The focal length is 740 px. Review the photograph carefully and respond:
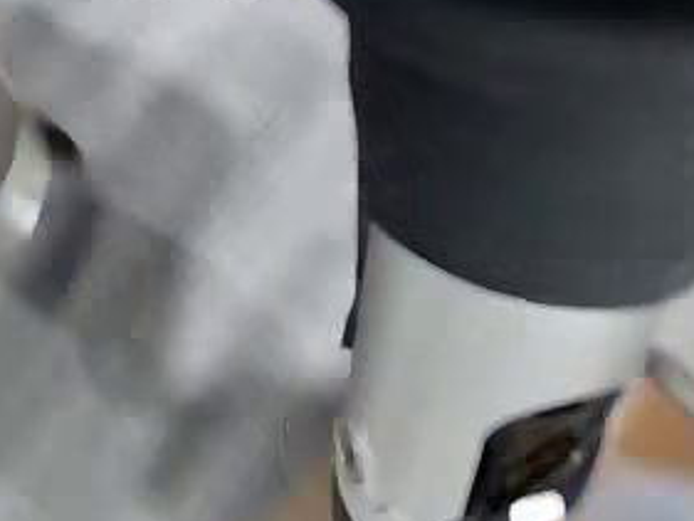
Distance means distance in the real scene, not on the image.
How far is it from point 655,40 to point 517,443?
65mm

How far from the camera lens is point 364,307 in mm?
110

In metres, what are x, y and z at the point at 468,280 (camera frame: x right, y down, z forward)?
(0.014, 0.002, 0.091)

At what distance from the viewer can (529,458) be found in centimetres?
11.7

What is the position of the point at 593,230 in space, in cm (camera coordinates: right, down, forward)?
(2.5, -0.4, 8.2)

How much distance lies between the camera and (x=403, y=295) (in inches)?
3.88

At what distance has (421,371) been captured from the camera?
106 mm

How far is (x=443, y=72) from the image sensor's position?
72mm

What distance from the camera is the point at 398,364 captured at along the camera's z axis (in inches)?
4.26

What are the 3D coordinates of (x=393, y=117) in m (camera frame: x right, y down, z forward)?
(0.005, -0.016, 0.080)

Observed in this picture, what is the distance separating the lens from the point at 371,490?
0.132 meters

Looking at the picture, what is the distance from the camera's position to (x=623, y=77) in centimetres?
6.8

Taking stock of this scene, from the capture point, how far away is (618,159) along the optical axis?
7.5 centimetres
